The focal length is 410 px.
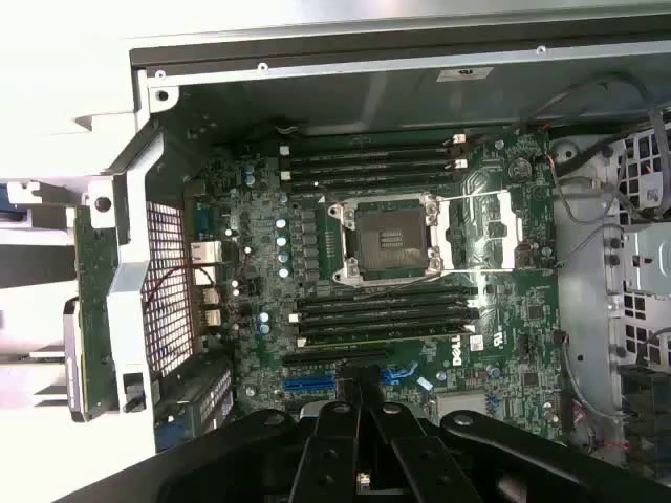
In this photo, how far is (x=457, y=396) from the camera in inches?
13.90

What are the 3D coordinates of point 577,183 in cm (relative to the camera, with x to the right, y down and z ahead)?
(21.8, -6.5, 36.8)

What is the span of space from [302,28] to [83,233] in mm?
207

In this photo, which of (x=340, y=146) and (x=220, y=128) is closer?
(x=220, y=128)

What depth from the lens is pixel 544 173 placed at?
35.2cm

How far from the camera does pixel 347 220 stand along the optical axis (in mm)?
347

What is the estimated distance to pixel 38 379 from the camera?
14.33 inches

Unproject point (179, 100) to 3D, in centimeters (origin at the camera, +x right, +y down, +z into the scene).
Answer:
(-7.7, -7.8, 20.4)

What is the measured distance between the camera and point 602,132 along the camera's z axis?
36.7 cm

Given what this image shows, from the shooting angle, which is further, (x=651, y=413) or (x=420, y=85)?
(x=651, y=413)

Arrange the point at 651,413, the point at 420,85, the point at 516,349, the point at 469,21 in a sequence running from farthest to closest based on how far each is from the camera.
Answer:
the point at 516,349, the point at 651,413, the point at 420,85, the point at 469,21

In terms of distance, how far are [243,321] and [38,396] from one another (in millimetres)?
185

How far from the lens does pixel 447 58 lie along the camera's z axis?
0.202m

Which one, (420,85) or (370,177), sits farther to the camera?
(370,177)

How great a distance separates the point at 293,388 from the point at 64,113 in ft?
0.835

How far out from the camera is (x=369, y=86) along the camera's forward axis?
25.1 centimetres

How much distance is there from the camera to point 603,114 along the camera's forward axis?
1.058 ft

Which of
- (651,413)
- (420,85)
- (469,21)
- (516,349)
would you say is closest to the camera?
(469,21)

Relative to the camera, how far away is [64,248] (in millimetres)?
338

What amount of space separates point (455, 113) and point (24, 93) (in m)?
0.272

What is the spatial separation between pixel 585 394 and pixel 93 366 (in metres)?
0.414

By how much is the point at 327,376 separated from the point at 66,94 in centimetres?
26.8

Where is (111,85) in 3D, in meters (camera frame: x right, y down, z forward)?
(-0.108, -0.083, 0.197)
